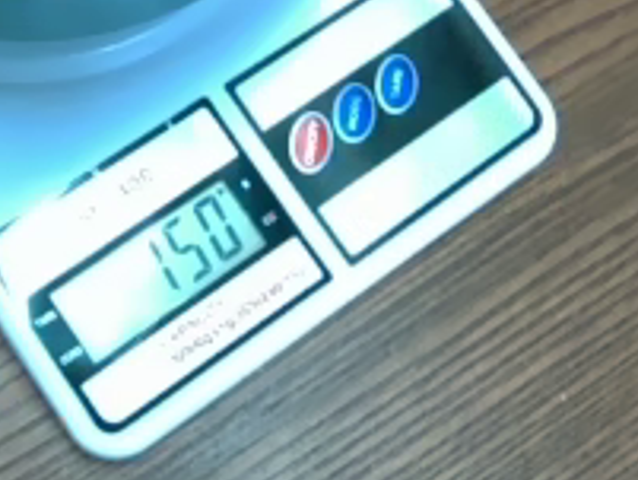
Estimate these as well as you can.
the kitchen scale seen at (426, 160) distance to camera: 0.272 meters
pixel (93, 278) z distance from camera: 0.246 meters
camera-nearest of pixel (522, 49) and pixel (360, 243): Pixel (360, 243)
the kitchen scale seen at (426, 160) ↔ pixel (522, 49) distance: 0.056 meters
